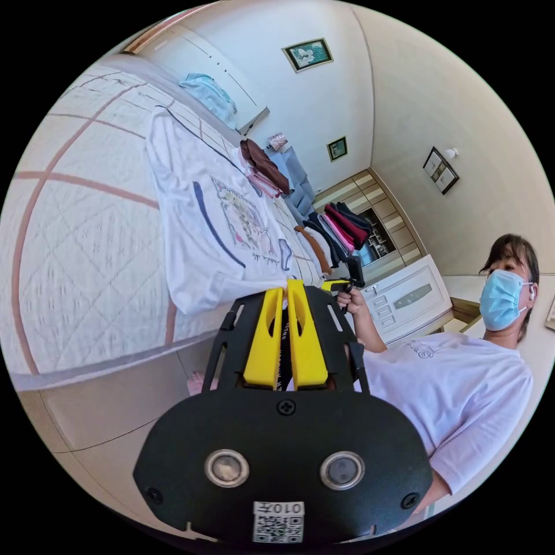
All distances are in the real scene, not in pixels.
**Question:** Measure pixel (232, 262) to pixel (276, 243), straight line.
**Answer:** 27.4 cm.

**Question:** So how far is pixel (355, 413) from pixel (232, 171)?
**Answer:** 67.8 cm.

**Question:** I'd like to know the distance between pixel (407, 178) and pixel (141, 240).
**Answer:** 398.2 cm.

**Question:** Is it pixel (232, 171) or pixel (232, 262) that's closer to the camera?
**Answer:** Pixel (232, 262).

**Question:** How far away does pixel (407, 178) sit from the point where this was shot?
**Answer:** 220.7 cm.

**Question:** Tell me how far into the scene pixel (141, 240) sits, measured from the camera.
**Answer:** 13.2 cm.

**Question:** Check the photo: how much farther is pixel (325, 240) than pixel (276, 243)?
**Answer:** 41.6 cm.

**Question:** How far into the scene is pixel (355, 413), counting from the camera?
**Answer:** 4.2 cm.

